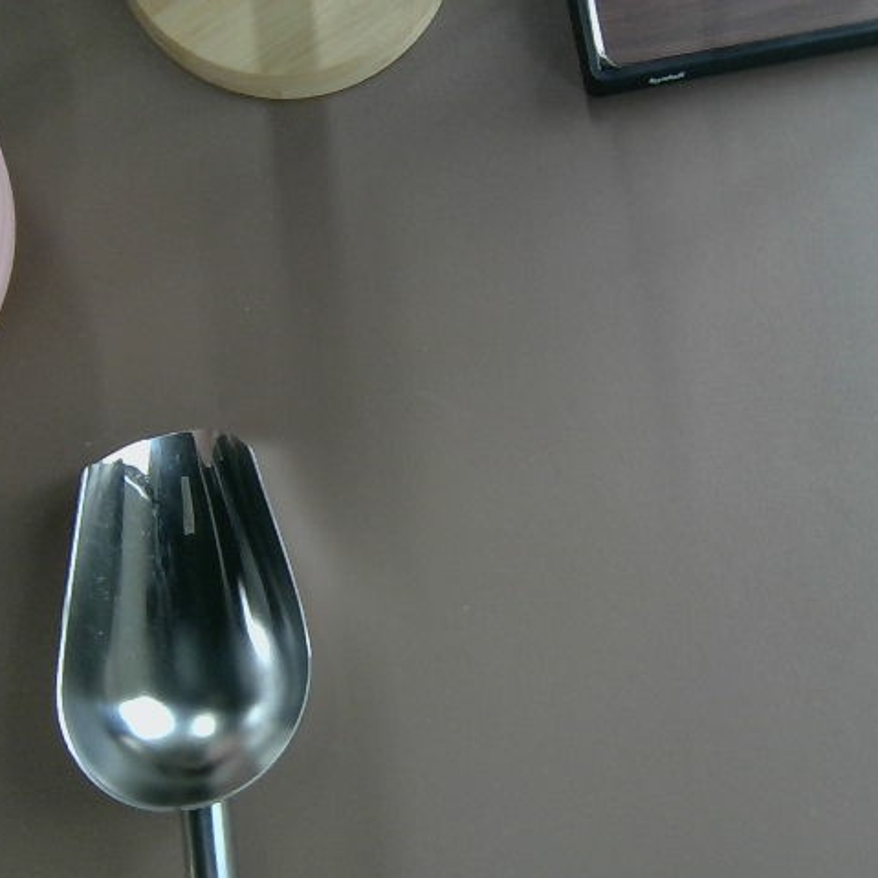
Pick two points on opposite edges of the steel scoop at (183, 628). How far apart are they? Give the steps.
Physical size: about 14.9 cm
Opposite edges: (183, 433), (183, 812)
Size in the image = 812 - 433 = 379 px
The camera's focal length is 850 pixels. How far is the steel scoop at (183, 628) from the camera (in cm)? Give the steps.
Depth = focal length * physical size / size in the image = 850 * 14.9 / 379 = 33.4 cm
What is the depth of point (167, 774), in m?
0.326
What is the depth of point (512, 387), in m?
0.368
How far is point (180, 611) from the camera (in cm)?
33.9
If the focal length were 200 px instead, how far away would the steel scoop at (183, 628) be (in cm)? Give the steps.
Depth = focal length * physical size / size in the image = 200 * 14.9 / 379 = 7.9 cm
